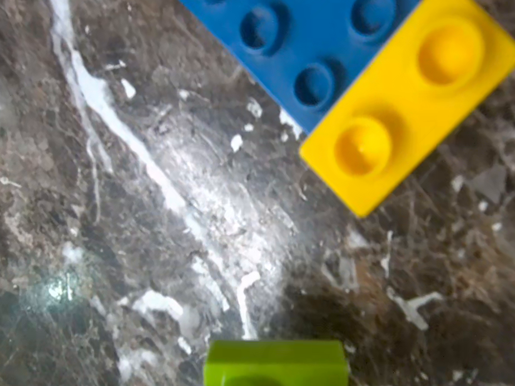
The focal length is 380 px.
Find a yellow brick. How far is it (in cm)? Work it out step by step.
Location: (449, 55)
Edges: (370, 63), (445, 137)
Apparent size = sqrt((445 - 370)**2 + (137 - 63)**2) = 105 px
True size ~ 1.6 cm
Depth = focal length * true size / apparent size = 380 * 1.6 / 105 = 5.8 cm
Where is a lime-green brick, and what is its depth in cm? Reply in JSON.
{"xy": [274, 382], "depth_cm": 8.2}
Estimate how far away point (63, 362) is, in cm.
15.0
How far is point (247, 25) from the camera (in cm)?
7.9
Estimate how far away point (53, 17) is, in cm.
11.9
